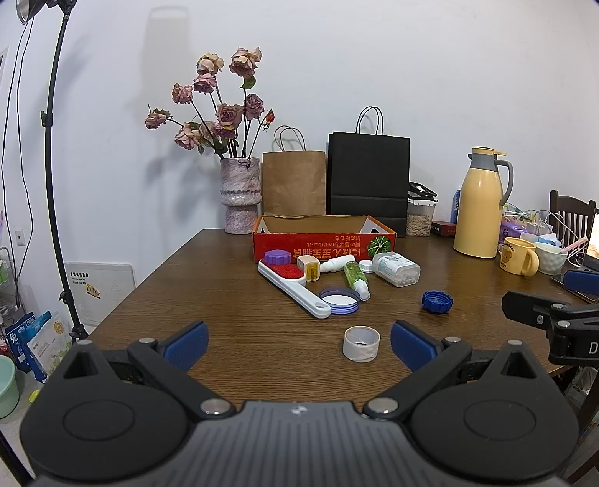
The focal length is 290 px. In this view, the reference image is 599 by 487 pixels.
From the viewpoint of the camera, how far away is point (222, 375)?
11.23 inches

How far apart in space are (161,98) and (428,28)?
1.035 m

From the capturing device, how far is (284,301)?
18.19 inches

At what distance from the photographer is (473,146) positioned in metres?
0.918

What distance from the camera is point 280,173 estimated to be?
0.894m

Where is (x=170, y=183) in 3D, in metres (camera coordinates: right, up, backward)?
(-0.461, 0.217, -0.941)

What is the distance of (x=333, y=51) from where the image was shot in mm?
825

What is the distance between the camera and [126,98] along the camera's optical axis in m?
0.841

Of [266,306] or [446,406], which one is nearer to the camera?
[446,406]

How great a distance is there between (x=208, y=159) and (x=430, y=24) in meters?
1.002

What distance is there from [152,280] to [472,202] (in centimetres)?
80.7

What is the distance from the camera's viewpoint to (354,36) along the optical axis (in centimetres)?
80.7

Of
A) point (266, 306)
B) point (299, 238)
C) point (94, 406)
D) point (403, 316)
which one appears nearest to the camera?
point (94, 406)

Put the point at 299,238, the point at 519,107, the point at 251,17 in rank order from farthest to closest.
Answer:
1. the point at 519,107
2. the point at 251,17
3. the point at 299,238

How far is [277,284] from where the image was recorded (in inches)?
19.90

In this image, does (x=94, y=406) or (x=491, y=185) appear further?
(x=491, y=185)

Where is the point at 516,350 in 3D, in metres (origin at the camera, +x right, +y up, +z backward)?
(0.076, -0.036, -0.073)

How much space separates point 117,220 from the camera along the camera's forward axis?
968 millimetres

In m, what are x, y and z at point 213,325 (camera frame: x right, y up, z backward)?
(-0.123, -0.116, -0.384)

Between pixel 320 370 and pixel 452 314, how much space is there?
0.835 feet

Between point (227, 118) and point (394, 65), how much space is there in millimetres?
625

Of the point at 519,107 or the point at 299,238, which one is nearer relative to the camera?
the point at 299,238

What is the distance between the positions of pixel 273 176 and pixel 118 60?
0.825 metres
